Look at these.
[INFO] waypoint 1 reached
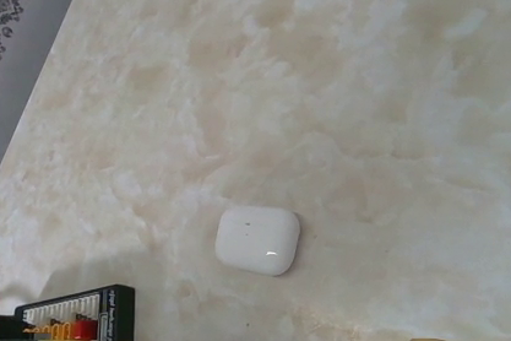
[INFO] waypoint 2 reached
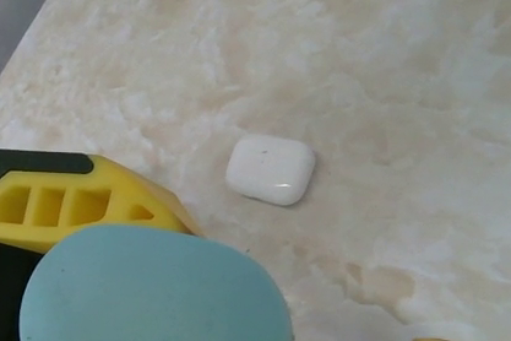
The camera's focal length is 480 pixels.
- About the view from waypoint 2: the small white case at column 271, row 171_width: 57 millimeters
